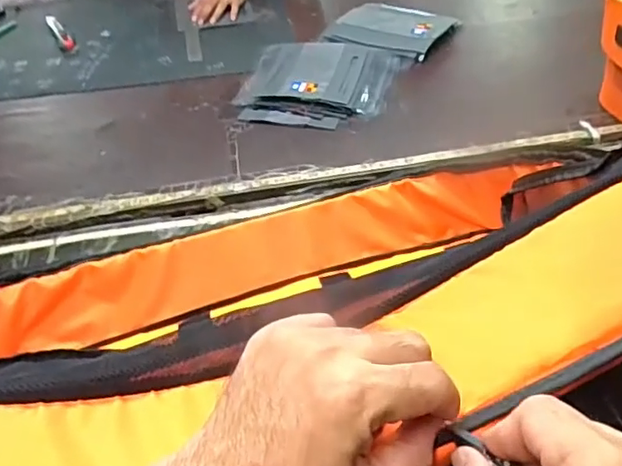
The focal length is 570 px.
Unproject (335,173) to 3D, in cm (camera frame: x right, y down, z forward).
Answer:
(3.9, -9.2, 88.0)

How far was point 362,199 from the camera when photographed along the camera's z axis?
73.8 centimetres

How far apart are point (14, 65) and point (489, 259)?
1.121 meters

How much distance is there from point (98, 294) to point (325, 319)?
0.440 metres

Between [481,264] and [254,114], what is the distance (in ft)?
2.238

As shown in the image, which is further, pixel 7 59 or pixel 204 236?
pixel 7 59

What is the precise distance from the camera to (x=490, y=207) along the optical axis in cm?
72.5

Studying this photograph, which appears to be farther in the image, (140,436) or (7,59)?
(7,59)

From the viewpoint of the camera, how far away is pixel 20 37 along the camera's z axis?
4.163ft

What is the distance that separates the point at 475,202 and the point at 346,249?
178mm

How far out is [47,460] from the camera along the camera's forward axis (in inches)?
12.53

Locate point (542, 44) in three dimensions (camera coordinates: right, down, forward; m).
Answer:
(0.486, -0.397, 1.176)

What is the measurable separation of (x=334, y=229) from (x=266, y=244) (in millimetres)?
90

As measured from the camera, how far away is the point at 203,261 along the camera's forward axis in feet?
2.283

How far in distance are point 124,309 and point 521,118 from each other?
724 mm

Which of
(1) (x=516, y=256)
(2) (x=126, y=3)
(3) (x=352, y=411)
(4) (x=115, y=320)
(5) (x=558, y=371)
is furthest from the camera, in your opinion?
(2) (x=126, y=3)

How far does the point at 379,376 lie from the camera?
254 millimetres

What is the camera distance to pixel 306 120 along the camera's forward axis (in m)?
0.985

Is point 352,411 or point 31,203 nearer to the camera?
point 352,411

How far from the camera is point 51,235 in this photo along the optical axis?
0.833 meters

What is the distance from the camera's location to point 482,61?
1115 millimetres

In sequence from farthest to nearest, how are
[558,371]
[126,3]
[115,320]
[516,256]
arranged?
[126,3] > [115,320] > [516,256] > [558,371]

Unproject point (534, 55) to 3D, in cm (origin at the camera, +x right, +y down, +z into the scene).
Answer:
(45.1, -35.8, 113.2)
